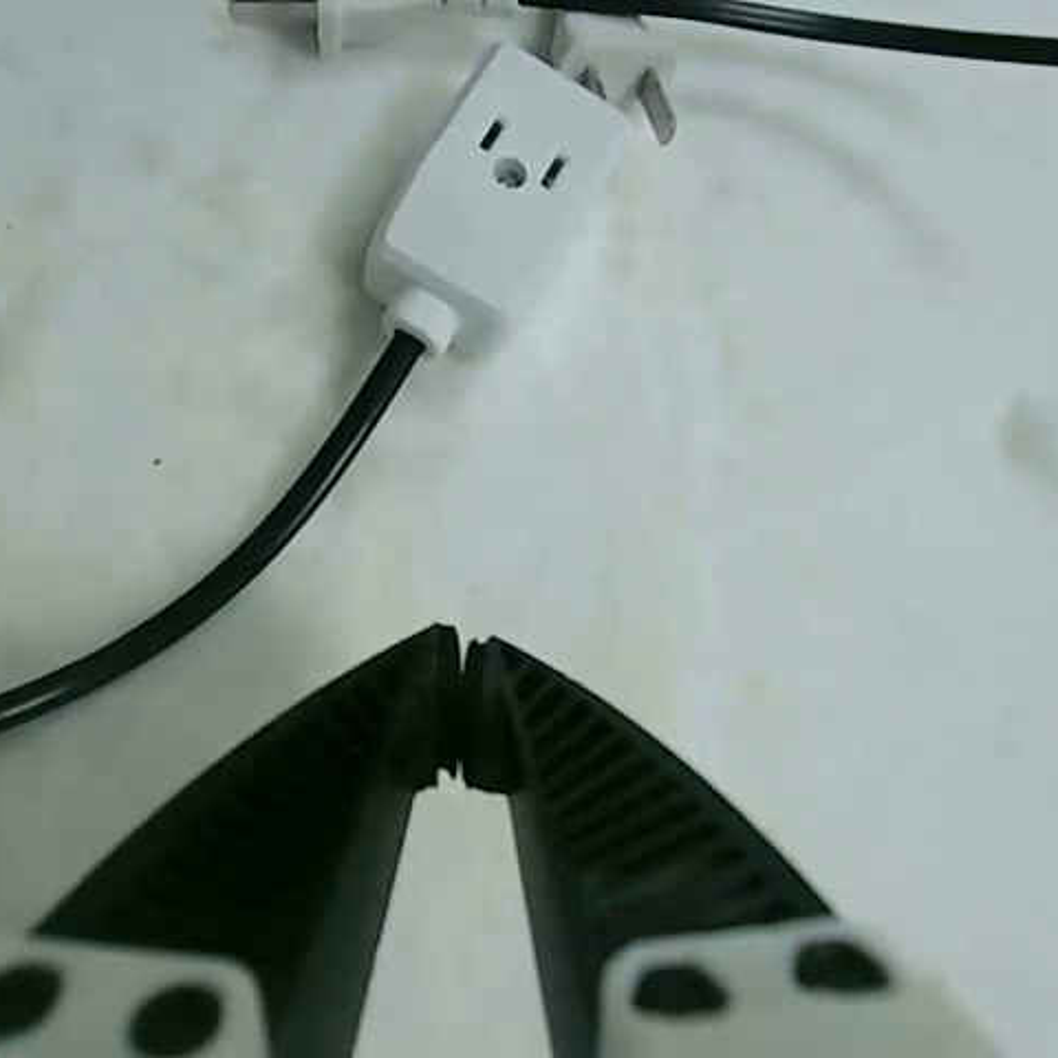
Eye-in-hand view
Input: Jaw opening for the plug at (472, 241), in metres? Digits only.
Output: 0.027
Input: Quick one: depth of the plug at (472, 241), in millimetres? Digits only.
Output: 159
